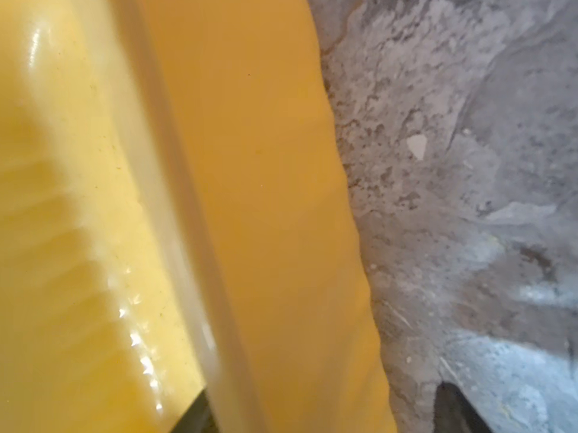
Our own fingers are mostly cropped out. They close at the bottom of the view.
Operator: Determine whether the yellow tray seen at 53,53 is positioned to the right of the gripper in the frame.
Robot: Nope
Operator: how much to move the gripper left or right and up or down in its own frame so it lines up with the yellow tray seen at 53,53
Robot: Left by 10.5 centimeters; up by 6.3 centimeters
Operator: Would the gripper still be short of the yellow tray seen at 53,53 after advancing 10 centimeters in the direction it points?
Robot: Nope
